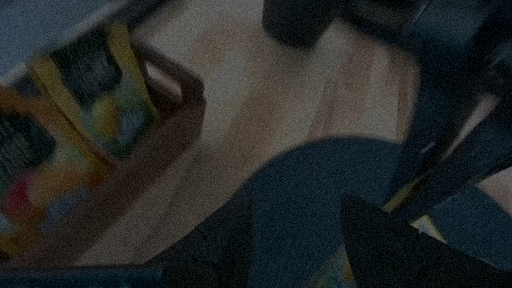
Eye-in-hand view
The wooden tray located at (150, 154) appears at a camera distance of 0.21 m.
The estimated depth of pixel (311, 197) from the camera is 0.27 m.
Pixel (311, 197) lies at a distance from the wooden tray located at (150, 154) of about 0.14 m.
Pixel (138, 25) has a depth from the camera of 0.34 m.
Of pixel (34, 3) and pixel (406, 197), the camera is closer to pixel (406, 197).
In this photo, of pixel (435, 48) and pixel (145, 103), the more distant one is pixel (145, 103).
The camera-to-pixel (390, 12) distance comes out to 0.14 m.
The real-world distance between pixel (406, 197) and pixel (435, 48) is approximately 0.06 m.
